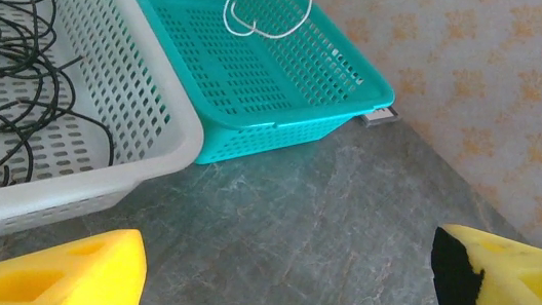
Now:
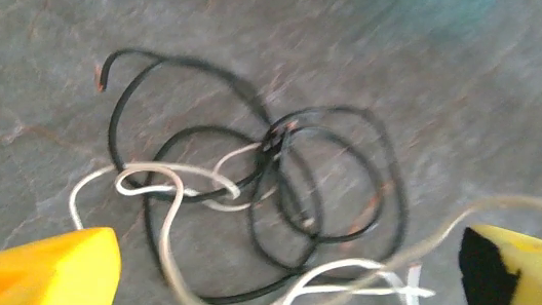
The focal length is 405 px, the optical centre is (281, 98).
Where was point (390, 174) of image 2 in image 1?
out of view
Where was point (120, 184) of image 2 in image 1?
out of view
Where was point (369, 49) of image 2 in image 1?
[150, 296]
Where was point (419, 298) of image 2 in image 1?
out of view
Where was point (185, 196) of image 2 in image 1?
out of view
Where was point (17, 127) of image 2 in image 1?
out of view
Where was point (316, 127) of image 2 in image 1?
out of view
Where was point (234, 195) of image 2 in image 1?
out of view
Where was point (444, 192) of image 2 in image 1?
out of view
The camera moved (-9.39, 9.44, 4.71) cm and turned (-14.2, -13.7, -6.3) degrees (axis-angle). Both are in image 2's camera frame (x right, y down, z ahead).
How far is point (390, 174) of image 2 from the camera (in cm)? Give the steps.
Same point in image 1: out of view, so can't triangulate
Estimated depth ≈ 24.4 cm
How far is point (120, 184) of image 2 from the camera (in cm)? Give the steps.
Same point in image 1: out of view, so can't triangulate
Estimated depth ≈ 18.9 cm
